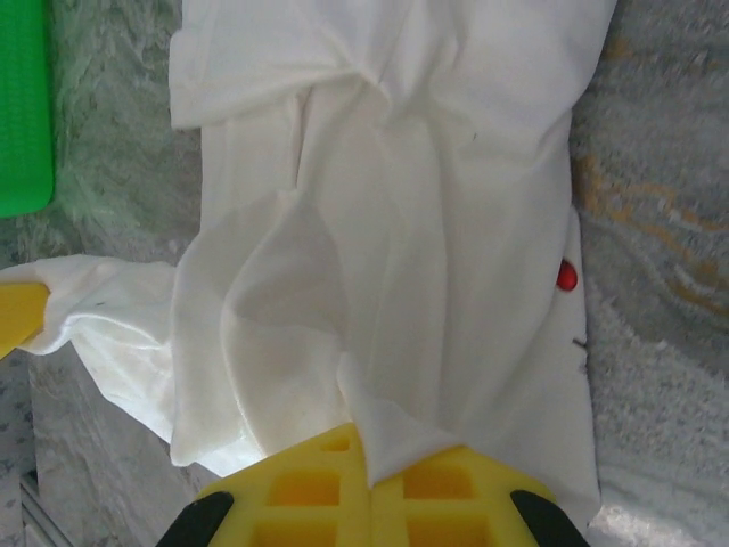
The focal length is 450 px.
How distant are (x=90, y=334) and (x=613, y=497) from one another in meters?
0.204

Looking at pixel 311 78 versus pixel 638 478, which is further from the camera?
pixel 311 78

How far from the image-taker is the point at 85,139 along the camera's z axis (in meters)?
0.390

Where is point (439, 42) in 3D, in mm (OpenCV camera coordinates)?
(26, -83, 159)

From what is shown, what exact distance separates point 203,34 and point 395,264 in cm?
18.2

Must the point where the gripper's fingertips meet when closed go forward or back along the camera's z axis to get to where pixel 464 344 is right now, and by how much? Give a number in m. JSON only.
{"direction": "forward", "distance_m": 0.079}

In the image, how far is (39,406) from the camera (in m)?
0.546

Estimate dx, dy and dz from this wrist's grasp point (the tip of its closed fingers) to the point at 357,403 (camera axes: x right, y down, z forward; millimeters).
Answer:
(-3, -10, -7)

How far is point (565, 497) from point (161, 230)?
29.9 cm

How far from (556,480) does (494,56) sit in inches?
5.98

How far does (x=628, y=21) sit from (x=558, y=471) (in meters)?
0.153

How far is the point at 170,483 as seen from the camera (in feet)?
1.169

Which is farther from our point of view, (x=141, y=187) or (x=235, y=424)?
(x=141, y=187)

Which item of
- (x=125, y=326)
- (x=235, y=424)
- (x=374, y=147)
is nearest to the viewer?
(x=235, y=424)

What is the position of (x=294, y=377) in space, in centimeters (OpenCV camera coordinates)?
(-1.9, 2.7, 11.5)

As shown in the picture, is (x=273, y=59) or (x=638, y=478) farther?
(x=273, y=59)

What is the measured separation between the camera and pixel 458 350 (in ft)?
0.568

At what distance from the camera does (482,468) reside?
0.069 m

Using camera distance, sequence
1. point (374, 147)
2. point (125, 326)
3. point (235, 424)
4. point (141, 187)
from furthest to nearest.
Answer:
1. point (141, 187)
2. point (374, 147)
3. point (125, 326)
4. point (235, 424)

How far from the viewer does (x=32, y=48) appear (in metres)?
0.401

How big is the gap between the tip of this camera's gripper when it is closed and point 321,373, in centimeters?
2.8

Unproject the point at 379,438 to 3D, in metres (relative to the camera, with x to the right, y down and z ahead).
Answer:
(0.002, 0.029, 0.079)

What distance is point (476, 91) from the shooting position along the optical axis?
0.158 m

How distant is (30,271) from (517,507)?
0.220 m

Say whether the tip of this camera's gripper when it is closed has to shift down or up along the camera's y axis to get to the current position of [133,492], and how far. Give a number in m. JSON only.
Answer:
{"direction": "down", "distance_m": 0.164}

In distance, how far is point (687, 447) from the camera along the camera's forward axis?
0.140 metres

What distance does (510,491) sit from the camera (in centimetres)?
6.3
